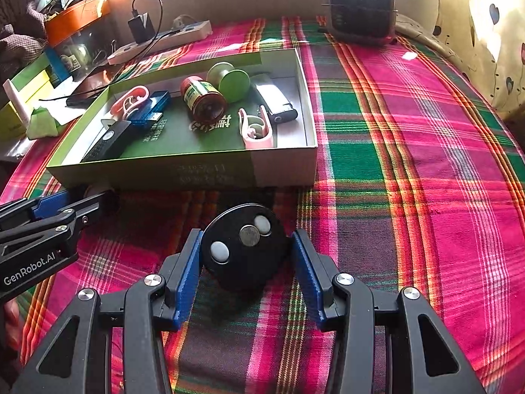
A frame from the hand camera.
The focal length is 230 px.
Is the plaid cloth seen at (417, 188) found to the left or right of the black disc in this wrist-cam image?
right

To get the plaid cloth seen at (417, 188) onto the black disc, is the required image direction down or up?
down

Is the black disc more than 8 cm in width?
no

